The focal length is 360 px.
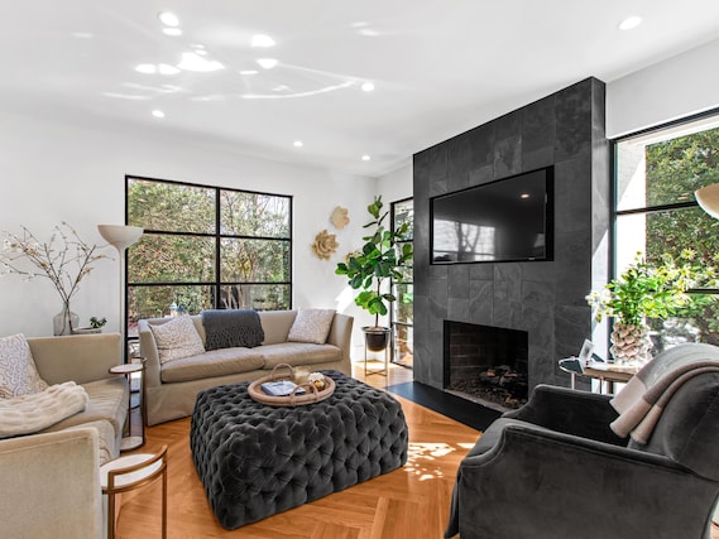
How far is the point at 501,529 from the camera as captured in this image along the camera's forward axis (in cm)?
147

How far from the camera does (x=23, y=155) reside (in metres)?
3.37

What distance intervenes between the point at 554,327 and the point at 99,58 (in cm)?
383

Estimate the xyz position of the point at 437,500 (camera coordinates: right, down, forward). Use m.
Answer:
(0.44, 1.29, 2.05)

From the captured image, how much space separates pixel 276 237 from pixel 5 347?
2969mm

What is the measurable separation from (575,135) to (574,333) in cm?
151

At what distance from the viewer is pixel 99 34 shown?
2.17m

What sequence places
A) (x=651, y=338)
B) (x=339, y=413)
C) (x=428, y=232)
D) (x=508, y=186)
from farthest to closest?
(x=428, y=232), (x=508, y=186), (x=651, y=338), (x=339, y=413)

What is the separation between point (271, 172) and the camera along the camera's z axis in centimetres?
480

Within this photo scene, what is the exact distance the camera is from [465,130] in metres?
3.73

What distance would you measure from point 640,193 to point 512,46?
144 cm

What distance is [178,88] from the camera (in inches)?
112

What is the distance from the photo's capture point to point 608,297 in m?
2.42

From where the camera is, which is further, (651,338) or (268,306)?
(268,306)

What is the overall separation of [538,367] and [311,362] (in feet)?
7.04

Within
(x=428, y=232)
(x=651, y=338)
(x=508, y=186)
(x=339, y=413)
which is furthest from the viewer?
(x=428, y=232)

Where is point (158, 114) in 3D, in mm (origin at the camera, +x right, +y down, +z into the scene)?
(-1852, -1432, 3321)

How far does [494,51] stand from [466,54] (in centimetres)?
17

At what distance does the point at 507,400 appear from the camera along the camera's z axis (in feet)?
11.6

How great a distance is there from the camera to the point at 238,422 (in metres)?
2.03

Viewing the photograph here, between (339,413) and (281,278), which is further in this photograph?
(281,278)

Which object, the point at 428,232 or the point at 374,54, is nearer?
the point at 374,54

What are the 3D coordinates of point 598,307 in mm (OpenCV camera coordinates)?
(1527, 242, 2358)
